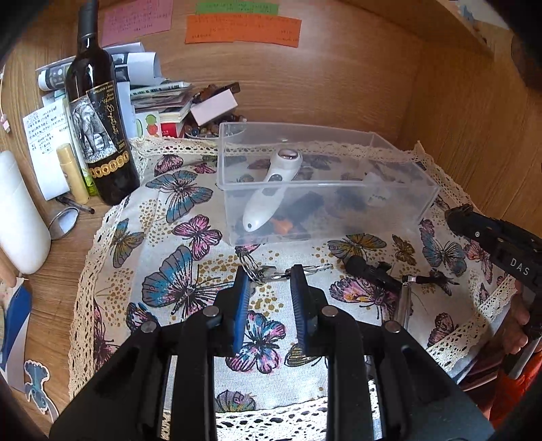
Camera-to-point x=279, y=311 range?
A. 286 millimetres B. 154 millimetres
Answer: B
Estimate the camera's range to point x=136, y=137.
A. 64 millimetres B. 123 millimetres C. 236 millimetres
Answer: C
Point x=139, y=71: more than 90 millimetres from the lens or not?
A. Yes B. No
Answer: A
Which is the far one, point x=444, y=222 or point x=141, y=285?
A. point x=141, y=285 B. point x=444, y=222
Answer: B
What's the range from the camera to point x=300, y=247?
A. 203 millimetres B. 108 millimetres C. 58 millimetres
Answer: A
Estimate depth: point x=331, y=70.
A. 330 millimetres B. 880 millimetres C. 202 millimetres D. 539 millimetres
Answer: A
